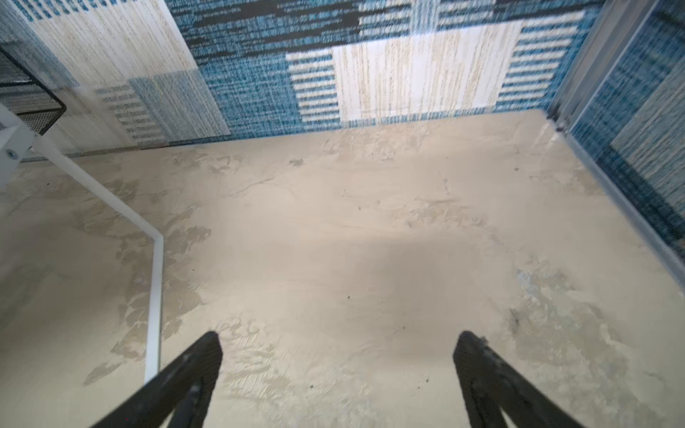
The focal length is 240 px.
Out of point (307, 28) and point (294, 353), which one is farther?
point (307, 28)

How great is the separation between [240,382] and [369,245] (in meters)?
0.170

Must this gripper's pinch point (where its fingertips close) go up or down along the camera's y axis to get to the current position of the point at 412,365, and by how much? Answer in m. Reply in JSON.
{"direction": "down", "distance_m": 0.070}

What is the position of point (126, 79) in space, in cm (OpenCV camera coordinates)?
(-34.5, -20.0, 39.1)

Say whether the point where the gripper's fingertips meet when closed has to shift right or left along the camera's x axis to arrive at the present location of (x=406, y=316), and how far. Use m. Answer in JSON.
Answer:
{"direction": "right", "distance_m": 0.064}

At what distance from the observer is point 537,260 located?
23.7cm

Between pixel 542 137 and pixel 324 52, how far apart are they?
325 mm

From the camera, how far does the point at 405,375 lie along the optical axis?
0.648ft

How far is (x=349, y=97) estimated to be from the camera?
1.306 ft

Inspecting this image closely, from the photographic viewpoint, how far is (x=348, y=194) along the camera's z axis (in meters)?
0.318

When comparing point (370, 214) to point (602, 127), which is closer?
point (370, 214)

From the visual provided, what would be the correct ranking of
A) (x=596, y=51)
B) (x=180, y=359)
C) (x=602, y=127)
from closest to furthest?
(x=180, y=359) → (x=596, y=51) → (x=602, y=127)

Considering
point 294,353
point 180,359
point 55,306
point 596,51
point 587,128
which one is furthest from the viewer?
point 587,128

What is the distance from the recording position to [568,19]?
30.8 centimetres

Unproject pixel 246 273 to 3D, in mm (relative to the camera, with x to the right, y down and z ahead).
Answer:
(-103, 66, 271)

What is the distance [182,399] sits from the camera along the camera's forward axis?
0.241 feet

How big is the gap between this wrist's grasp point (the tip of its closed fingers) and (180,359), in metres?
0.053

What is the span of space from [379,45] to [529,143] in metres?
0.243

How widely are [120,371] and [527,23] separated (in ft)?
1.944

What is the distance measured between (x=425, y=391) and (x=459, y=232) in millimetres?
149

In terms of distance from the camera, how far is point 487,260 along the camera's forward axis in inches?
9.59

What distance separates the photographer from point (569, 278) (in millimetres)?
224

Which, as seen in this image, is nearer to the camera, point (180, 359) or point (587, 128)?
point (180, 359)

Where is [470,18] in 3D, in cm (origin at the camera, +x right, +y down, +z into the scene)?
(17.1, -23.4, 31.3)

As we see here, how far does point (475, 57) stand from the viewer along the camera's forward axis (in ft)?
1.130

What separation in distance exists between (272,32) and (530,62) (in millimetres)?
369

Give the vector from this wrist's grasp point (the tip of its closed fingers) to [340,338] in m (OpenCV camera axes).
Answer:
(0.002, 0.059, 0.126)
